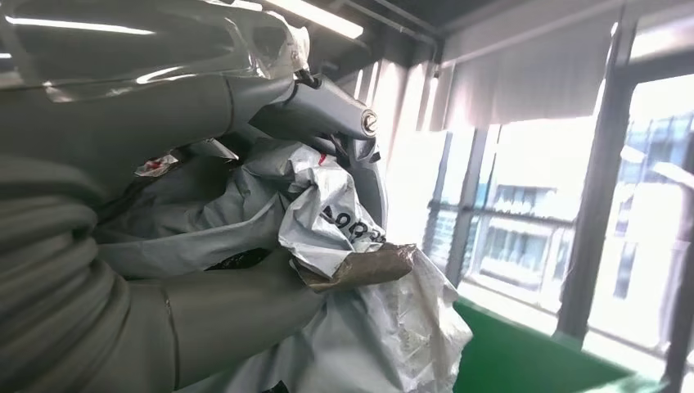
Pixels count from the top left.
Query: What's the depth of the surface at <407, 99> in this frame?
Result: That's 245 cm.
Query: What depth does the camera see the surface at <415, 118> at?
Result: Its depth is about 245 cm.
